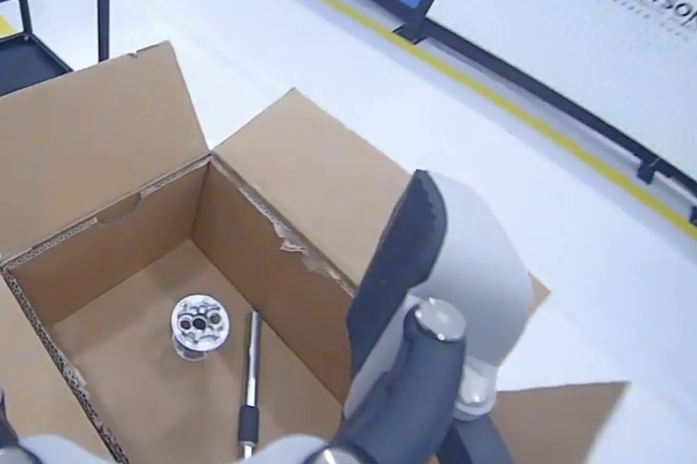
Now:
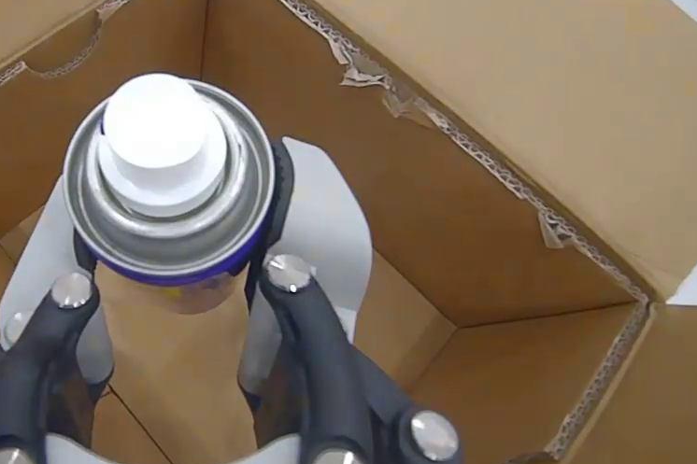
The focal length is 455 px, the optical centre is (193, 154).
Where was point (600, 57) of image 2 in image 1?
hidden
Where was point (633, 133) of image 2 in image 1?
hidden
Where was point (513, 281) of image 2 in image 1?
hidden
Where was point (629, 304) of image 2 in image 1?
hidden
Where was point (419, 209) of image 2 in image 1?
[330, 338]
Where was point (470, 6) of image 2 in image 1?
[352, 210]
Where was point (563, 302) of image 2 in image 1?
hidden
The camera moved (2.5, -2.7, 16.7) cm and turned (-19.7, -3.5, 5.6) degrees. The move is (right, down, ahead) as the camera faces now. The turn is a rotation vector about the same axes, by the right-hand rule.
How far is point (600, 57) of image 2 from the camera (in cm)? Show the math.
In image 1: hidden, so can't triangulate
Depth ≈ 21.0 cm
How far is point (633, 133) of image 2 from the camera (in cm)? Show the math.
In image 1: hidden, so can't triangulate
Depth ≈ 20.2 cm
